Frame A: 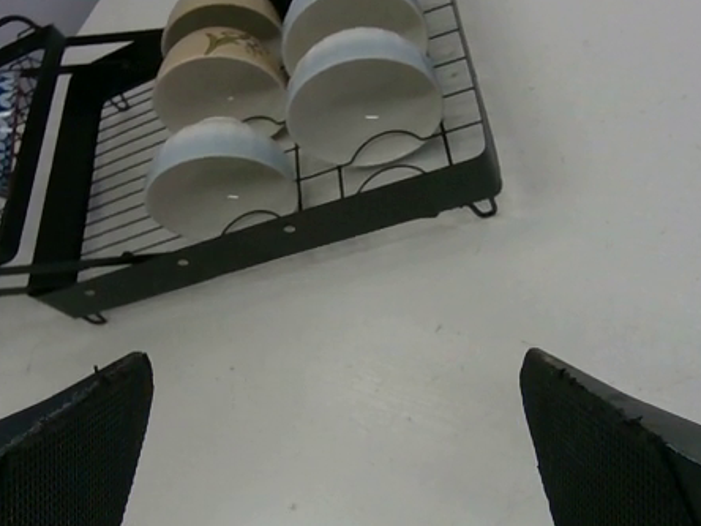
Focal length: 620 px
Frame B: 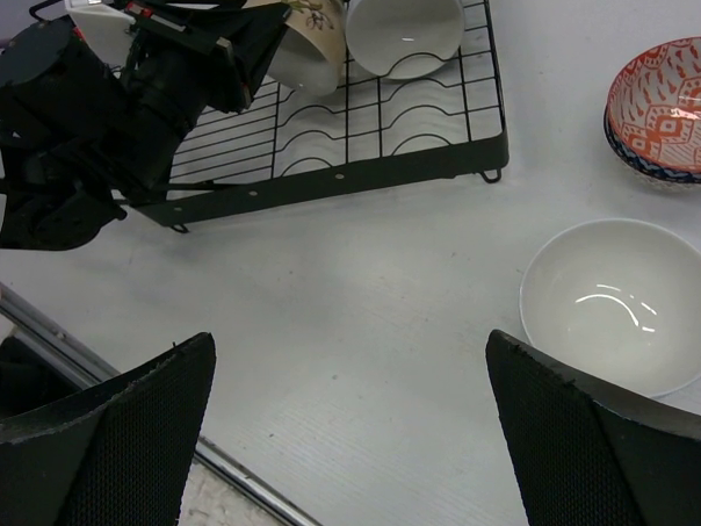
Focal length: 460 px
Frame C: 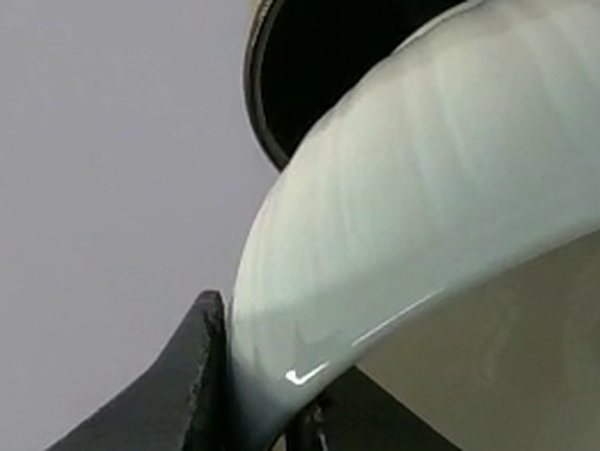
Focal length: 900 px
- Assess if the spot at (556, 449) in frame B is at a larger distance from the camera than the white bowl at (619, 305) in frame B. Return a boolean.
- False
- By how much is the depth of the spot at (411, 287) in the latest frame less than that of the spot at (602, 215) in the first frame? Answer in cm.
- 32.6 centimeters.
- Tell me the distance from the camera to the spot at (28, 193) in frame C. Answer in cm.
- 62.0 centimeters.
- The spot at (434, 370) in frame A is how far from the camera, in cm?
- 41.7 centimeters.
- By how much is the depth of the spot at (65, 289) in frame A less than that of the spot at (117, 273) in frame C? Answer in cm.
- 12.0 centimeters.
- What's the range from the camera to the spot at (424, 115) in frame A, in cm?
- 46.6 centimeters.
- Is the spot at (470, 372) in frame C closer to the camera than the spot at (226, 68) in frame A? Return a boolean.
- True
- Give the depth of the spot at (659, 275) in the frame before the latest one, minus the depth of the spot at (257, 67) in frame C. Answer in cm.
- 14.8 centimeters.
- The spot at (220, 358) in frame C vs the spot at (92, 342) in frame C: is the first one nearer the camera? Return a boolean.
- True
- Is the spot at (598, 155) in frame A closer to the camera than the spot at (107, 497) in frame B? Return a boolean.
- False
